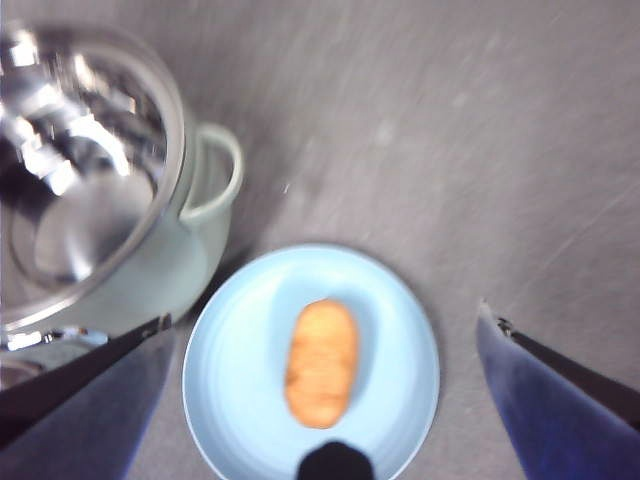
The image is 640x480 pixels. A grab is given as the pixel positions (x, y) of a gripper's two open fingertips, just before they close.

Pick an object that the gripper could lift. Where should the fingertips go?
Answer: [[278, 355], [370, 371]]

